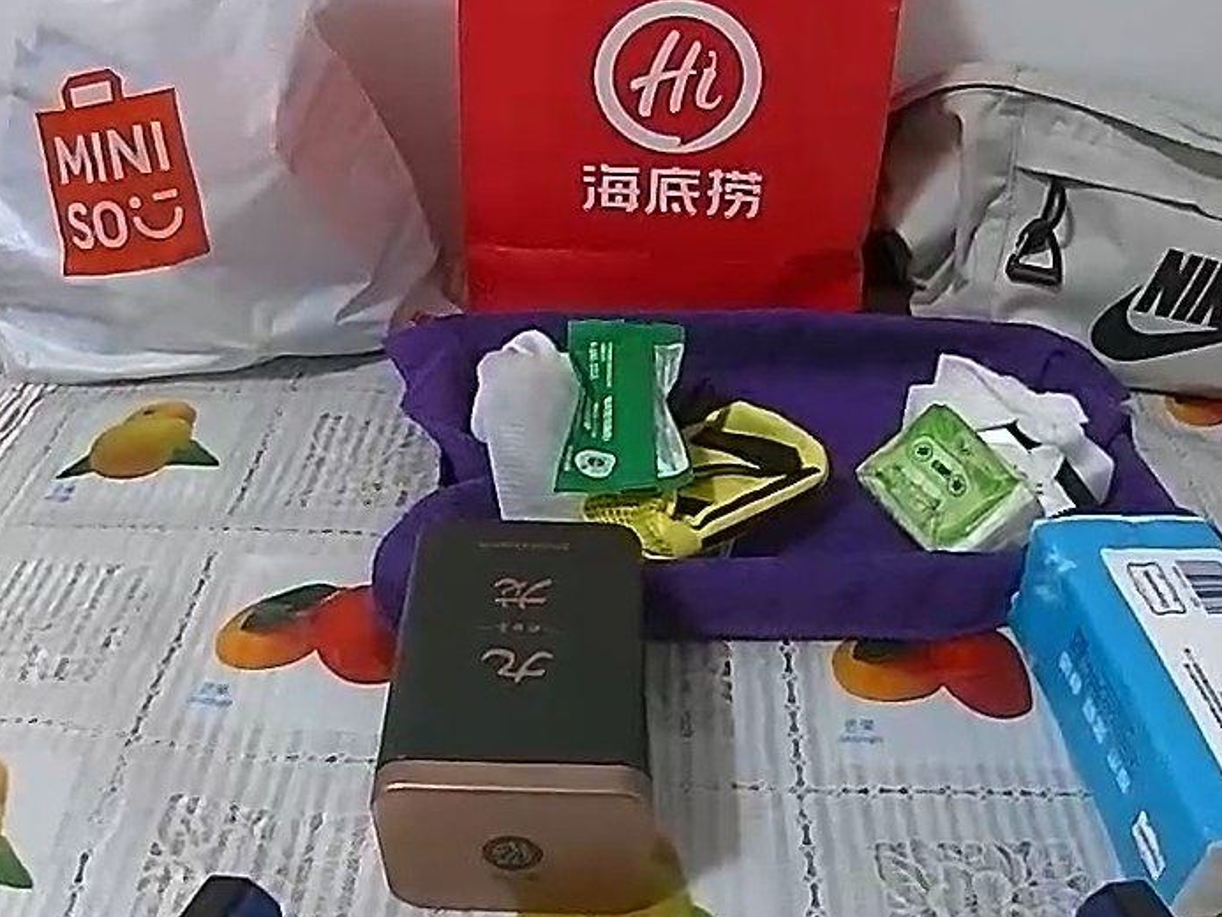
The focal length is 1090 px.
Would a left-to-right scan of this photo reach the green packet near column 618, row 415 before the blue tissue pack near column 1199, row 706?
Yes
Which vertical edge of the picture, right or left, is furthest from the purple cloth near column 838, row 591?
Left
Which image half, right or left, should the arm drop a lid in so it is on the other side from the grey Nike bag near column 1155, row 238?
Left
If a box is put right beside the green packet near column 618, row 415 on its right-hand side in the picture, is it horizontally closer to the blue tissue pack near column 1199, row 706 than the green packet near column 618, row 415 is?
Yes
A list of the two items meant to run from right to left was accidentally written left to right. Which item heads that mistaken list, the yellow-black pouch or the green tissue pack near column 944, row 477?
The yellow-black pouch
